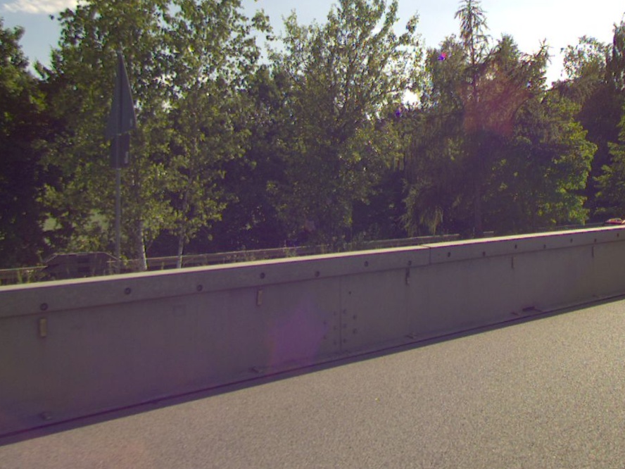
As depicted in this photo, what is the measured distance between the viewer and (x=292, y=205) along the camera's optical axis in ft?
45.4

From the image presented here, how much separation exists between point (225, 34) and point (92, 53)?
260 cm

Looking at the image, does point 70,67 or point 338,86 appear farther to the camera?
point 338,86

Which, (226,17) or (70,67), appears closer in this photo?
(70,67)

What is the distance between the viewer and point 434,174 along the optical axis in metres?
16.4

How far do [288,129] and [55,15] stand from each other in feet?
15.2

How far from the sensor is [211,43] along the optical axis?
13.7m

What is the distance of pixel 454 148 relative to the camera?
1831cm

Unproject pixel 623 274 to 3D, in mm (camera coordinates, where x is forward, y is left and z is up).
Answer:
(8136, -3662, -450)

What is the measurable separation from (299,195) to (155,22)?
4.37m

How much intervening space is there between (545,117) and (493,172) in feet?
10.0

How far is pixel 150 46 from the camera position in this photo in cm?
1226

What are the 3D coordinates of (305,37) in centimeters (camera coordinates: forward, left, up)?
(1454, 14, 402)

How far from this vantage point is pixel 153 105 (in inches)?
468

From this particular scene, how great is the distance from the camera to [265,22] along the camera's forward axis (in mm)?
13706

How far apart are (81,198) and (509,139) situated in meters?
10.3

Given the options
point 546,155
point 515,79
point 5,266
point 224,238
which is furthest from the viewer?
point 224,238

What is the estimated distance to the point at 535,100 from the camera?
1710cm

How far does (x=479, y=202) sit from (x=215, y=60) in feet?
25.8

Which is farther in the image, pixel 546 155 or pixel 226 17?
pixel 546 155

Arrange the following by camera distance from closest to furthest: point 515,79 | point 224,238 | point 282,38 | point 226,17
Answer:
point 226,17
point 282,38
point 515,79
point 224,238

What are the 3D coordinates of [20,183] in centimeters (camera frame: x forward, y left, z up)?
(2747, 1123, 194)

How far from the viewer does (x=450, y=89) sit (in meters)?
16.8
